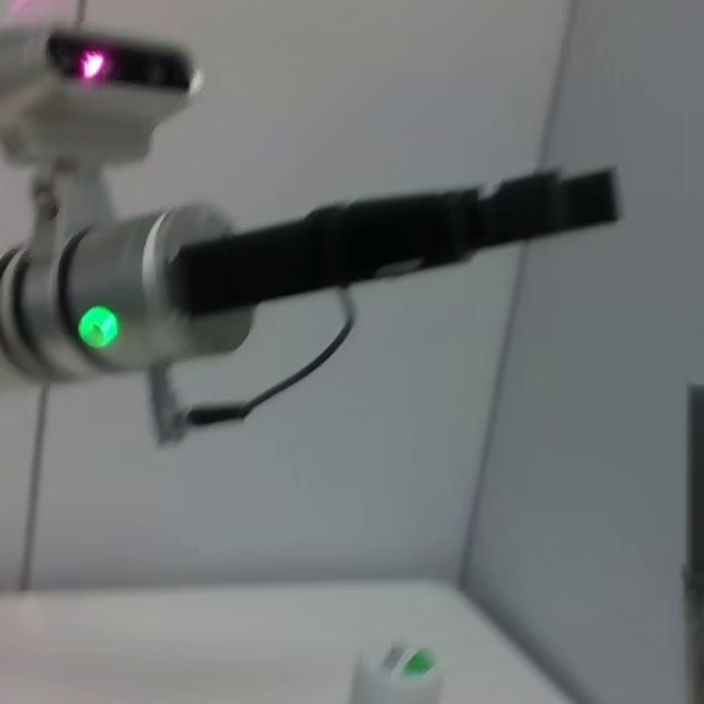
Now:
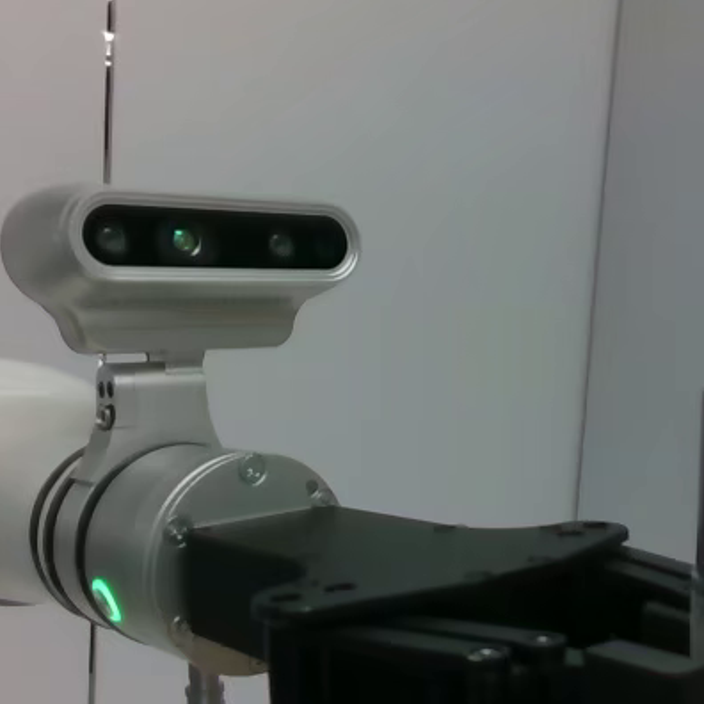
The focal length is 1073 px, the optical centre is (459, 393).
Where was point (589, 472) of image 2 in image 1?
[516, 342]
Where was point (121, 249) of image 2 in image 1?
moved
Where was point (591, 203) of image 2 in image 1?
[544, 85]
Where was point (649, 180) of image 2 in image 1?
[604, 69]
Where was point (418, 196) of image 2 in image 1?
[382, 59]
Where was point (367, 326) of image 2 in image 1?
[321, 182]
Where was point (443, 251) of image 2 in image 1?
[400, 116]
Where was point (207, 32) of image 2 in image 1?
out of view
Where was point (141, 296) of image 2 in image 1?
moved
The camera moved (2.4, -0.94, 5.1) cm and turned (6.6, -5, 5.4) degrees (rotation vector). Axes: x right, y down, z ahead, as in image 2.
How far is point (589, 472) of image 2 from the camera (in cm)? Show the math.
Same point in image 1: (516, 342)
Lens distortion: small
Without the rotation = (516, 342) rotated by (-6.6, 5, -5.4) degrees = (611, 456)
Parallax in x = 611 - 589 = 22 px
Pixels from centre = 611 - 459 = 152 px
Depth = (focal length * move right - pixels from centre * move ahead) / parallax = (1073 * 2.4 - 152 * 5.1) / 22 = (2575.2 - 775.2) / 22 = 1800 / 22 = 81.8 cm
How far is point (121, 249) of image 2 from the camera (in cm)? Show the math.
Same point in image 1: it moved, so can't triangulate
Estimated depth: about 23.3 cm
